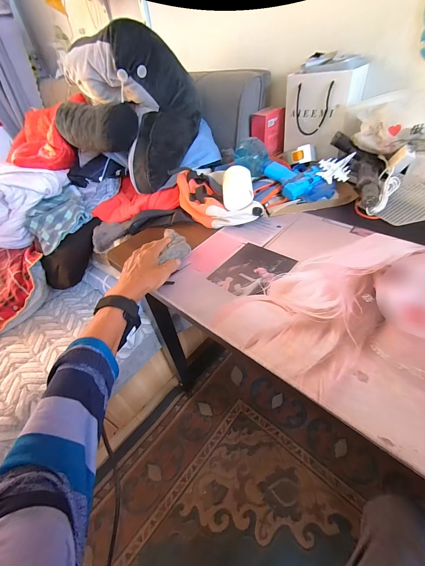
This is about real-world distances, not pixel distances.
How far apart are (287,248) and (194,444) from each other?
0.850m

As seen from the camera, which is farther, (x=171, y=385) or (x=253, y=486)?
(x=171, y=385)

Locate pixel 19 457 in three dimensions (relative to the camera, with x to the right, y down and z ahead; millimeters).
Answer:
(-170, 153, 221)

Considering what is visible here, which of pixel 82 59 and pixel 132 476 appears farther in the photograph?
pixel 132 476

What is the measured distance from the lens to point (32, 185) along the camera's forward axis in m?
0.815

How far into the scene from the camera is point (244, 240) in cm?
55.7

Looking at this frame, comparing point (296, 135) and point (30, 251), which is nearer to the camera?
point (296, 135)

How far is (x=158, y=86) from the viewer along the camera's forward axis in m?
0.657

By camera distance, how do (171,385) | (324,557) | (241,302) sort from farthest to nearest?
(171,385) > (324,557) > (241,302)

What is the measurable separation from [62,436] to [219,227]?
490mm

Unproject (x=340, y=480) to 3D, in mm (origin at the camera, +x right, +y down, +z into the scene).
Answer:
(443, 684, 871)

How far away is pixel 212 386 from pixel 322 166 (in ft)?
2.947

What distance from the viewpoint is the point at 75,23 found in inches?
49.53

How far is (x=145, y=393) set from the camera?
3.458ft

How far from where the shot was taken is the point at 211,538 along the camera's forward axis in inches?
30.68

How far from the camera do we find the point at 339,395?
31.2 cm

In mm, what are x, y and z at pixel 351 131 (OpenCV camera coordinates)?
(381, -416, 690)

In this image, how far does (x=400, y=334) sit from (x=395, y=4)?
29.39 inches

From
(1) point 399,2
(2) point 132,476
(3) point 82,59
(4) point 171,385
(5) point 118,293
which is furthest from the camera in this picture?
(4) point 171,385

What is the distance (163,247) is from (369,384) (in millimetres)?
396

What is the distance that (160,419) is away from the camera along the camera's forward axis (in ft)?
3.428

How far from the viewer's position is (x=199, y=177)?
659 mm

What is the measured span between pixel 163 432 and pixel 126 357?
0.453 m
